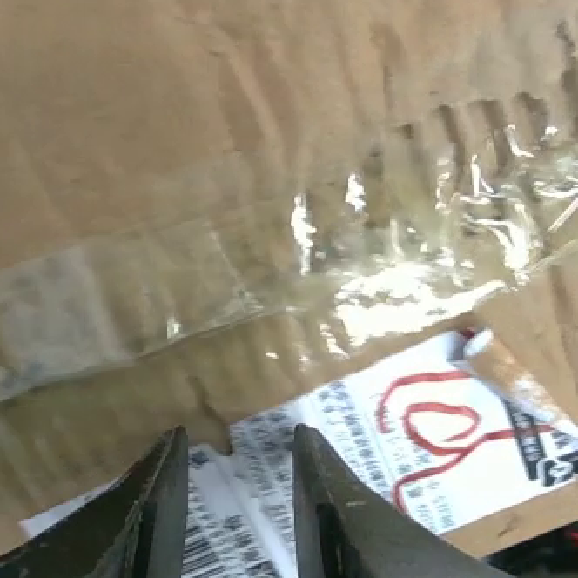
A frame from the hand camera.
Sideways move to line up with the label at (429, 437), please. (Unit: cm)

4.3 to the right

